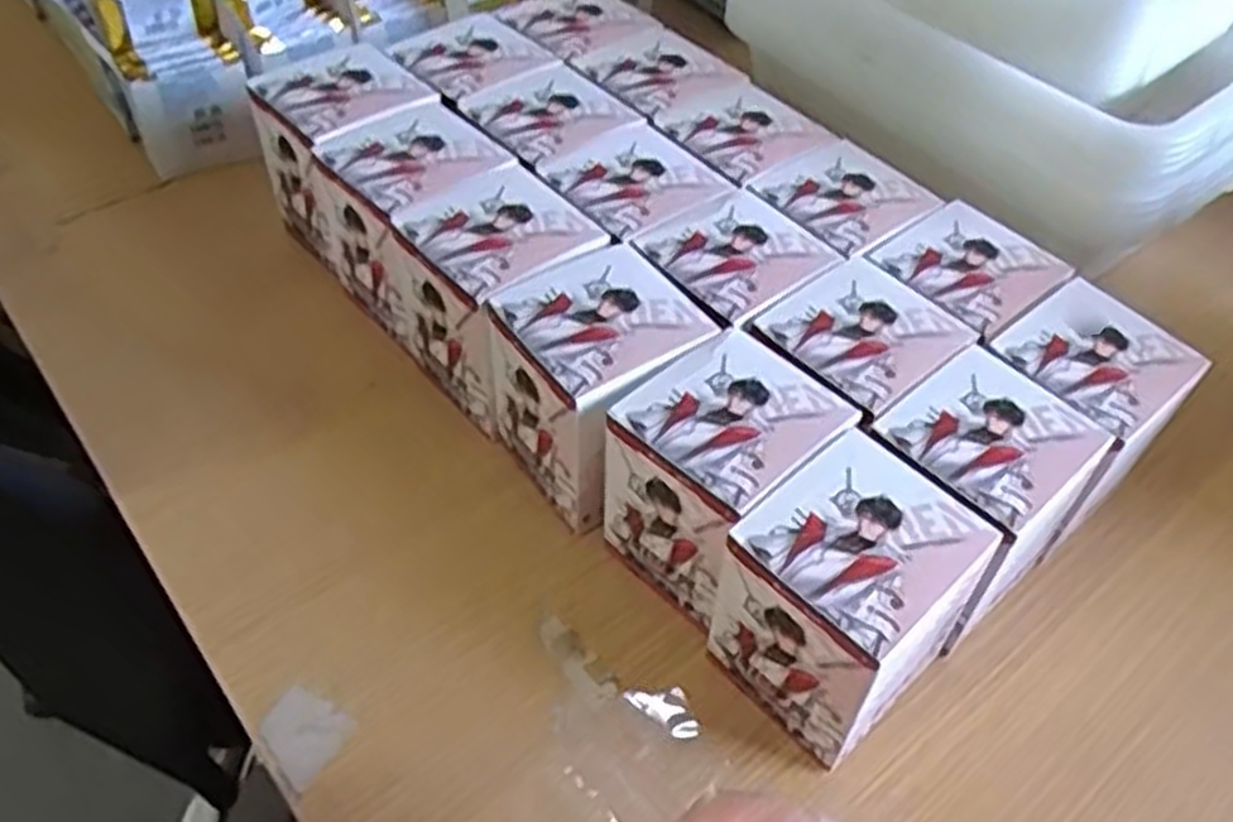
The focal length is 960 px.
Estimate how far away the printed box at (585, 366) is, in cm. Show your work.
Edge pixels: (657, 269), (526, 471)
Real size ≈ 12.6 cm
Size in the image = √((657 − 526)² + (471 − 269)²) = 241 px
Depth = focal length × real size ÷ size in the image = 960 × 12.6 ÷ 241 = 50.2 cm
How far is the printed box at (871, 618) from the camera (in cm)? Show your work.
Edge pixels: (932, 481), (745, 692)
Real size ≈ 12.7 cm
Size in the image = √((932 − 745)² + (692 − 481)²) = 282 px
Depth = focal length × real size ÷ size in the image = 960 × 12.7 ÷ 282 = 43.2 cm
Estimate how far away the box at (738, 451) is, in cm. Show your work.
Edge pixels: (781, 356), (626, 563)
Real size ≈ 12.5 cm
Size in the image = √((781 − 626)² + (563 − 356)²) = 259 px
Depth = focal length × real size ÷ size in the image = 960 × 12.5 ÷ 259 = 46.3 cm
